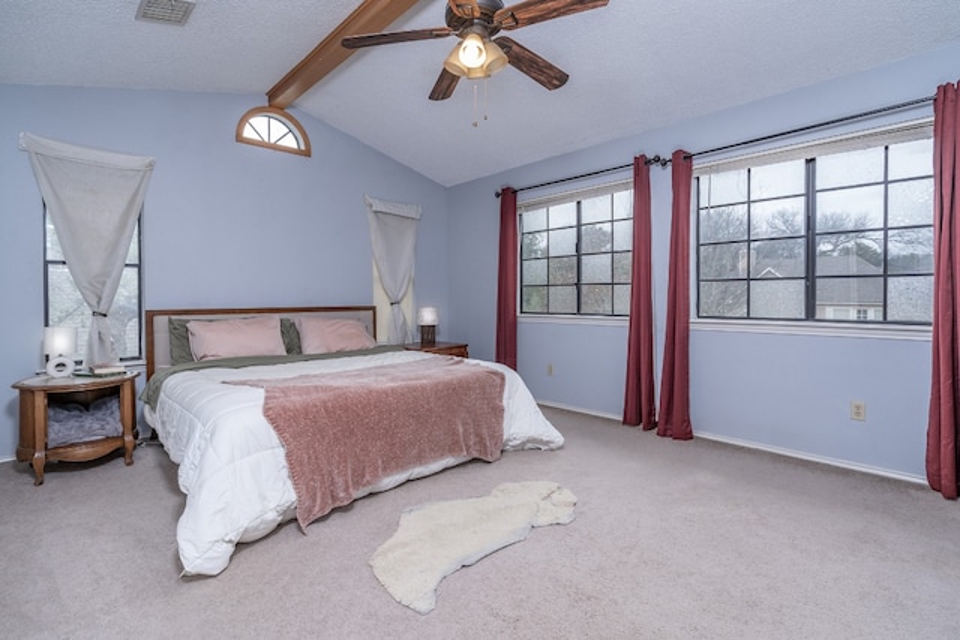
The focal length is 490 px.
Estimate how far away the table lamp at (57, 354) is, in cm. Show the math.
Endpoints: (59, 326), (59, 377)
Actual span ≈ 31.6 cm
Span in the image = 377 − 326 = 51 px
Distance from the camera = focal length × actual span / span in the image = 490 × 31.6 / 51 = 303.6 cm
